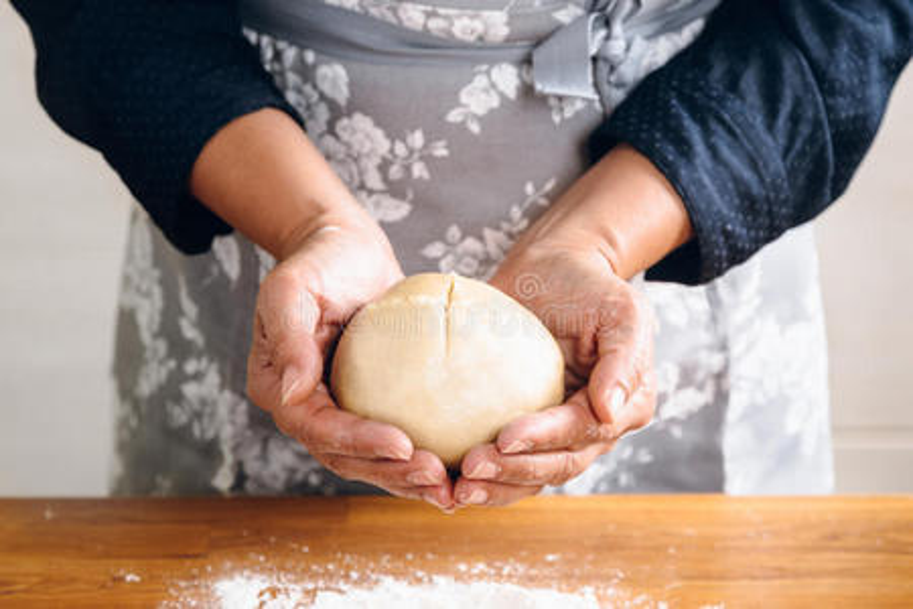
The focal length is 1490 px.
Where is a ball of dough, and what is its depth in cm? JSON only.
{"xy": [447, 362], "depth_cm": 74.6}
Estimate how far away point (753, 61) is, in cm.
86.8
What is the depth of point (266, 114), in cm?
84.0
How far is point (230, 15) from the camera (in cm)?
86.0
